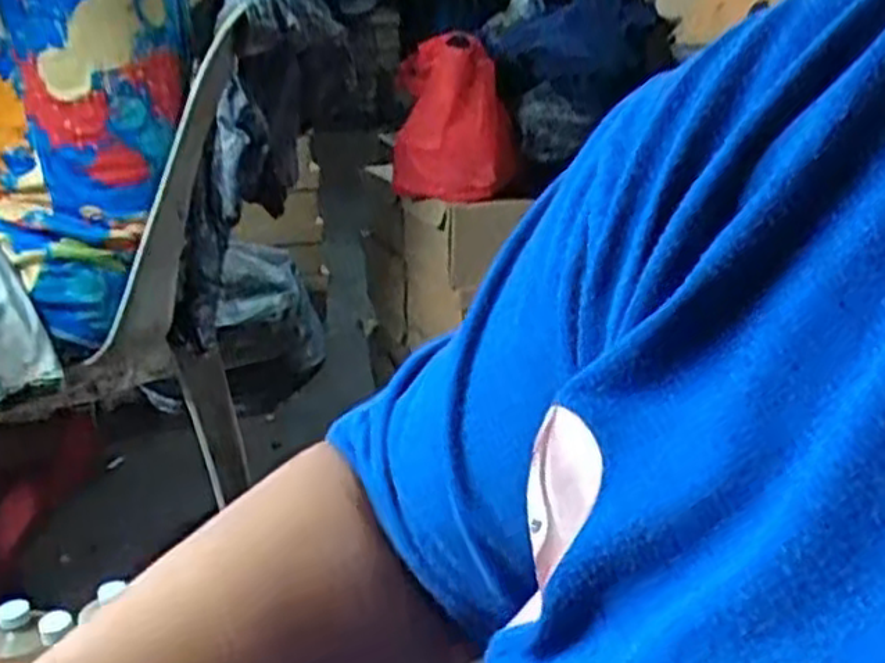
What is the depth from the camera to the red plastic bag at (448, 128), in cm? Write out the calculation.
Edges: (455, 31), (455, 203)
Actual span across the view ~ 20.9 cm
Apparent span = 203 - 31 = 172 px
Focal length ~ 920 px
Depth = focal length * actual span / apparent span = 920 * 20.9 / 172 = 111.8 cm
